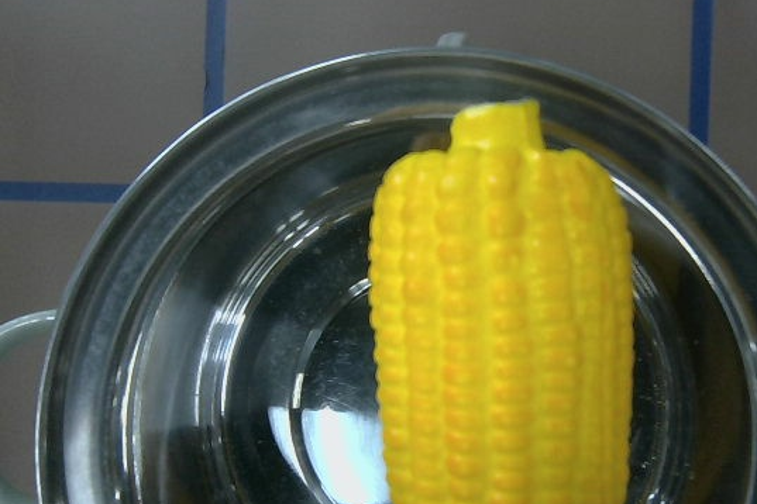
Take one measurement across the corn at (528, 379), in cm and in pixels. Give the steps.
True size ~ 5.1 cm
Edge pixels: (379, 384), (631, 376)
Size in pixels = sqrt((631 - 379)**2 + (384 - 376)**2) = 252 px
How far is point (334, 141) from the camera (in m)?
0.22
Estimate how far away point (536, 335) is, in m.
0.12
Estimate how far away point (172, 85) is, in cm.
32.8
